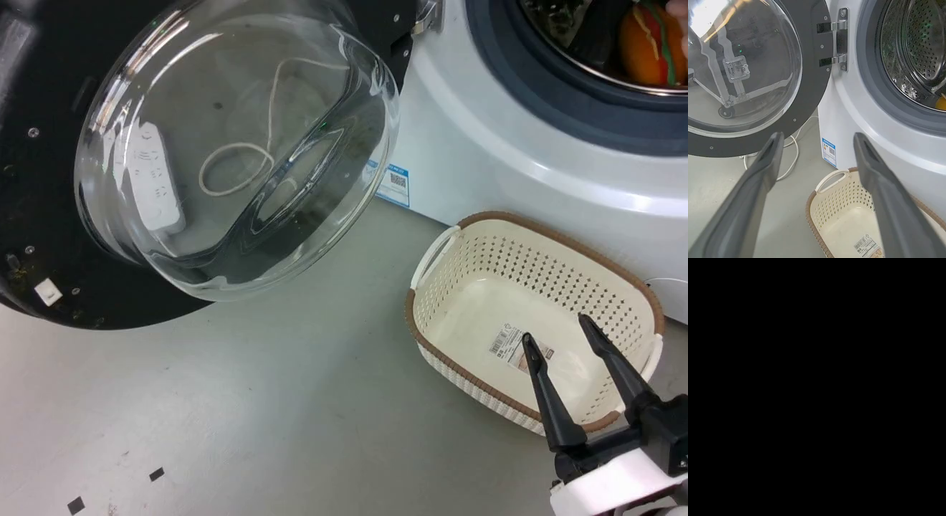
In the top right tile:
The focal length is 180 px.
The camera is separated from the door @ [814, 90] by 44.1 centimetres.
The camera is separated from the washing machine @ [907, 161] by 41.4 centimetres.
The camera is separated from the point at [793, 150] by 84.5 centimetres.
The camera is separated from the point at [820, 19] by 36.7 centimetres.
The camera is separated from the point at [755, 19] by 32.2 centimetres.
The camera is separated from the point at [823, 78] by 43.7 centimetres.
